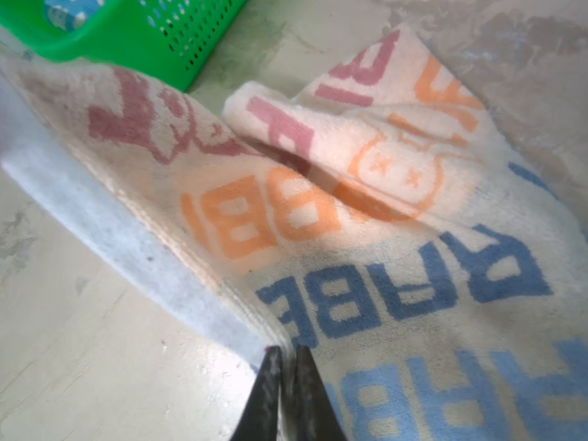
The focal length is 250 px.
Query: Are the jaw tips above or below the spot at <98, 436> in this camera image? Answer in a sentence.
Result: The jaw tips appear above the spot at <98, 436> in the camera image.
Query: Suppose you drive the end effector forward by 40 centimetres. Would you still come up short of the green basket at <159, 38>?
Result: no
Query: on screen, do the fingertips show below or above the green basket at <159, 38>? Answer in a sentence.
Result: In the picture, the fingertips are below the green basket at <159, 38>.
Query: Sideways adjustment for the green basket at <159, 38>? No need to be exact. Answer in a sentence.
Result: The left/right displacement of the green basket at <159, 38> relative to the tool tip is 4 inches to the left.
